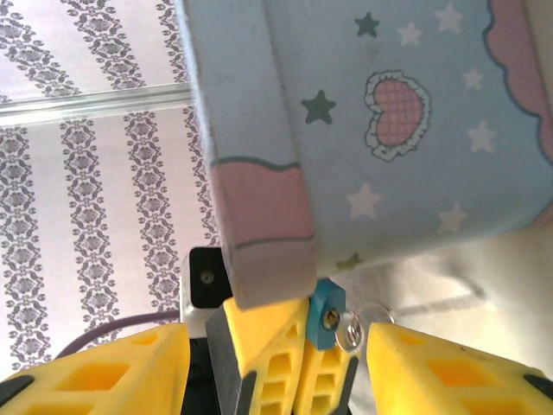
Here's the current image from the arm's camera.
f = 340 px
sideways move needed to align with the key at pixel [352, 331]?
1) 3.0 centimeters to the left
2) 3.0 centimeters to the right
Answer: 2) 3.0 centimeters to the right
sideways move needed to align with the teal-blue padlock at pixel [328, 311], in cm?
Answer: 1.9 centimeters to the right
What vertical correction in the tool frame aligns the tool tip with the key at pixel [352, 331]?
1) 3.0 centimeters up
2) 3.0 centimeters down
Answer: 2) 3.0 centimeters down
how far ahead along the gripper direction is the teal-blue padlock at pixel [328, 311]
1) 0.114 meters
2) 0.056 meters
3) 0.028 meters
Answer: 3) 0.028 meters
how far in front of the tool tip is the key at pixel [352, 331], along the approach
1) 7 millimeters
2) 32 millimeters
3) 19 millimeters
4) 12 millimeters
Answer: 2) 32 millimeters
